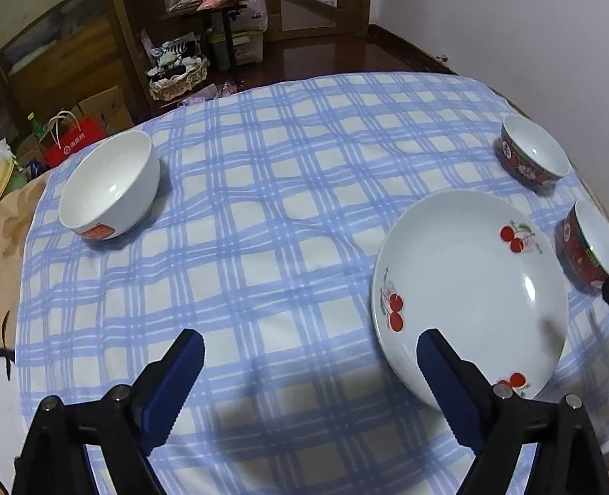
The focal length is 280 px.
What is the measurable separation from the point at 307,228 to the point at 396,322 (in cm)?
11.1

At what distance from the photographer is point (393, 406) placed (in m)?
0.18

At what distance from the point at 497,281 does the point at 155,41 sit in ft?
5.26

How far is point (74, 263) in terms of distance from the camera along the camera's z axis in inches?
9.61

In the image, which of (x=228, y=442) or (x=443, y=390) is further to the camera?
(x=228, y=442)

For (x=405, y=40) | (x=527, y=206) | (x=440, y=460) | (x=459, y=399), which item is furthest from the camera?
(x=405, y=40)

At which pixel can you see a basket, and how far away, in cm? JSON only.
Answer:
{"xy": [177, 78], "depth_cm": 93.9}

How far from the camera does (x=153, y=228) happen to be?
0.861ft

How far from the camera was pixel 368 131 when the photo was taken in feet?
1.07

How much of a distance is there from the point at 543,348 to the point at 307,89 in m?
0.43

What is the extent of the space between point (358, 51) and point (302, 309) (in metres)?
1.90

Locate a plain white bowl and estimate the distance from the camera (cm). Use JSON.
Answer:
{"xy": [110, 184], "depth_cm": 28.6}

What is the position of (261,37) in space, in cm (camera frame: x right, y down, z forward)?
(-23.8, -113.9, 121.9)

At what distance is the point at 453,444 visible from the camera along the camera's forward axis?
158mm

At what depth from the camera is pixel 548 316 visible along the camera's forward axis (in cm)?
18.0

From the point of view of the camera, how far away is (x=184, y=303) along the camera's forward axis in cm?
22.3

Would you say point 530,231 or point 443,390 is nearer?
point 443,390

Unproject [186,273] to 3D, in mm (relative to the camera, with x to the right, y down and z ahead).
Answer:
(-105, 23, 235)

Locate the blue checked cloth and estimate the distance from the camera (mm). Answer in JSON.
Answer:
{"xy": [269, 212], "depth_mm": 261}

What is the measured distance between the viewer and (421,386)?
0.532 ft
